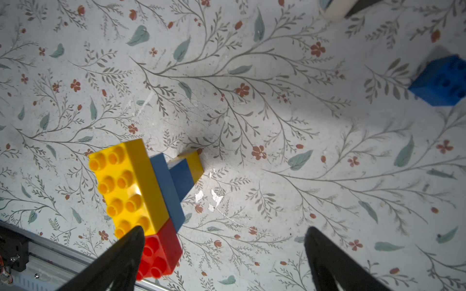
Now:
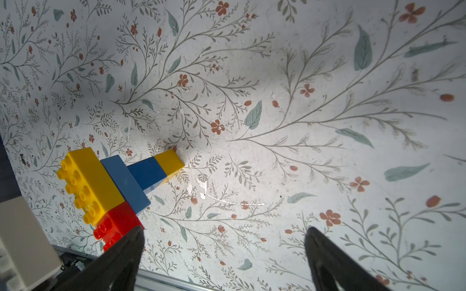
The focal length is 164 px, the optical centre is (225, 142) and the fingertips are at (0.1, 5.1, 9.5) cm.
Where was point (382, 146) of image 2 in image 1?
[383, 225]
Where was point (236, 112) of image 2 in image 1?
[285, 148]
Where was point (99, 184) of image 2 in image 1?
[150, 195]
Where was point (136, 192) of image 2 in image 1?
[177, 206]
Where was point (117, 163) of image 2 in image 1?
[163, 164]
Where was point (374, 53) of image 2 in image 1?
[411, 160]
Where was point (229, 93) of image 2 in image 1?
[286, 129]
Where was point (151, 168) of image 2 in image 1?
[183, 174]
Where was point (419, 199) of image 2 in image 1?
[387, 267]
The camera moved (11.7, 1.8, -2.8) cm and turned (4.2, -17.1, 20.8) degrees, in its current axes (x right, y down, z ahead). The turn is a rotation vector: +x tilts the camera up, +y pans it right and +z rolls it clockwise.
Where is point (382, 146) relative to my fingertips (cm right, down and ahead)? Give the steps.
Match in image 1: (383, 225)
Lens distortion: small
Corrected for the turn = (383, 225) rotated by (-4.2, 17.1, -20.8) degrees = (573, 179)
Disparity in x = 573 - 382 = 191 px
Pixels from centre = 573 - 225 = 348 px
Depth = (focal length * move right - pixels from centre * move ahead) / disparity = (164 * 11.7 - 348 * (-2.8)) / 191 = (1918.8 - (-974.4)) / 191 = 2893.2 / 191 = 15.1 cm
Right of the camera ~ 14.6 cm
Down from the camera ~ 0.3 cm
From the fingertips = (right, down, depth) - fingertips = (14.6, 0.3, 15.1) - (0.1, 5.1, 9.5) = (14.5, -4.8, 5.6) cm
If I closed now, would that point be between the fingertips? no
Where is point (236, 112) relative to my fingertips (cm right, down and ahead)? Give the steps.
Match in image 1: (285, 148)
Lens distortion: small
Corrected for the turn = (285, 148) rotated by (-4.2, 17.1, -20.8) degrees = (348, 126)
Disparity in x = 348 - 236 = 112 px
Pixels from centre = 348 - 225 = 123 px
Depth = (focal length * move right - pixels from centre * move ahead) / disparity = (164 * 11.7 - 123 * (-2.8)) / 112 = (1918.8 - (-344.4)) / 112 = 2263.2 / 112 = 20.2 cm
Right of the camera ~ 1.3 cm
Down from the camera ~ -3.5 cm
From the fingertips = (right, down, depth) - fingertips = (1.3, -3.5, 20.2) - (0.1, 5.1, 9.5) = (1.2, -8.6, 10.7) cm
If I closed now, would that point be between the fingertips? no
